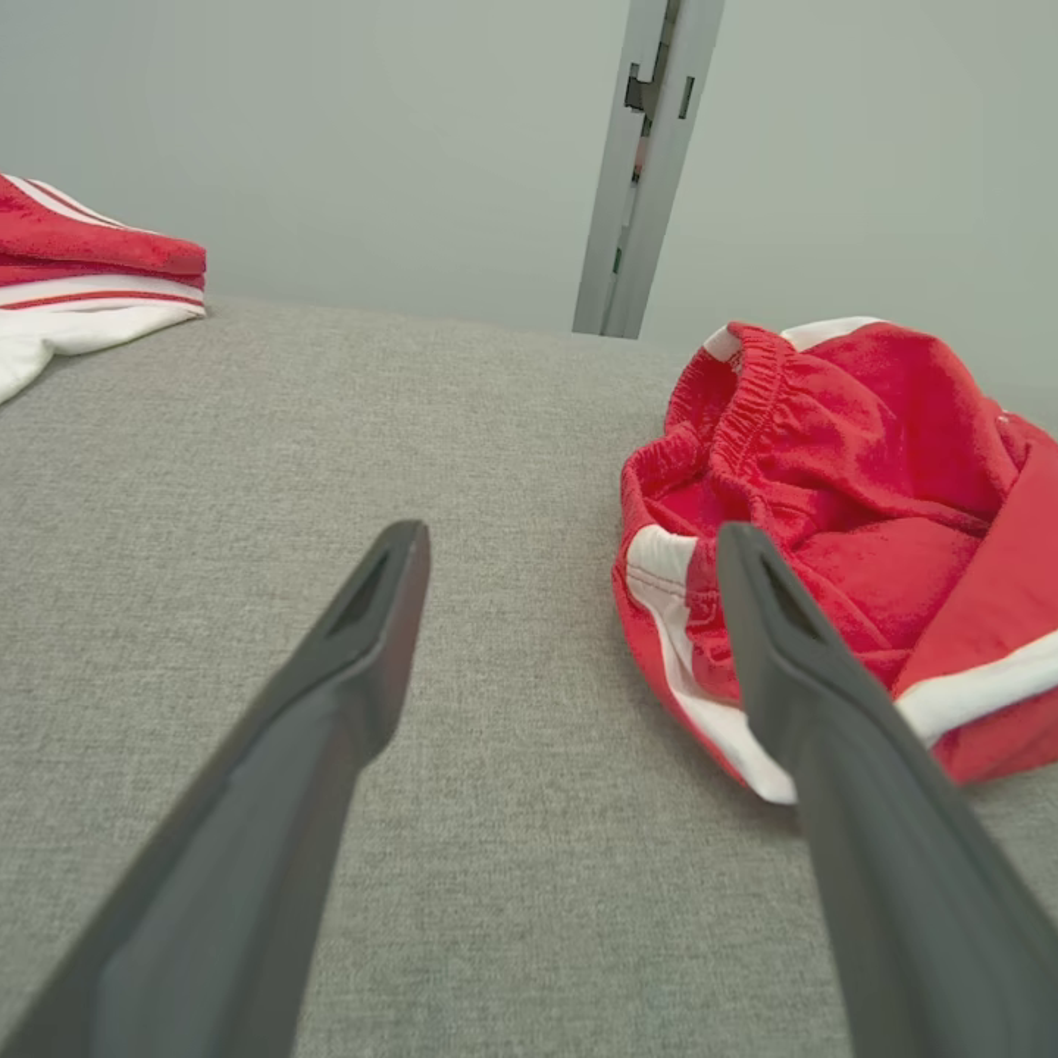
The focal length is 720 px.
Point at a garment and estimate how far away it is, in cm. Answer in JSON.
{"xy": [979, 570], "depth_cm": 20.9}
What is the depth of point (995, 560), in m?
0.210
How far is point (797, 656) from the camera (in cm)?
8.0
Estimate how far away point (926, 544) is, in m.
0.234
